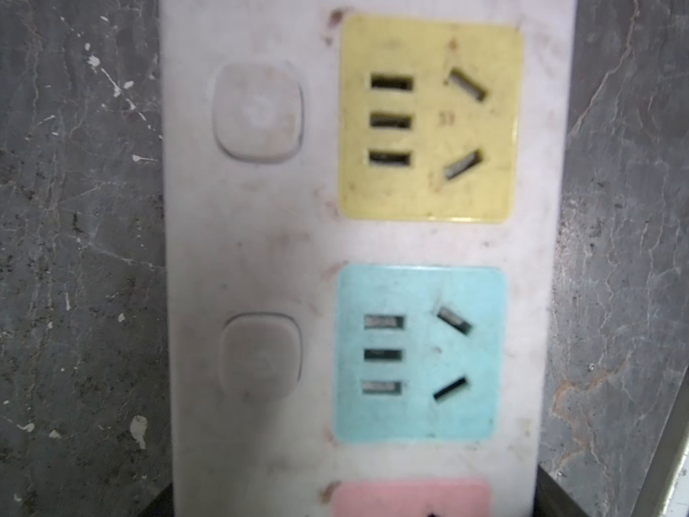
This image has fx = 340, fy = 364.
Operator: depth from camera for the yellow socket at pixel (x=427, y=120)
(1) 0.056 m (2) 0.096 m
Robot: 1
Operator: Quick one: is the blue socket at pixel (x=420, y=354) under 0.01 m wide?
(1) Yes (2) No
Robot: 2
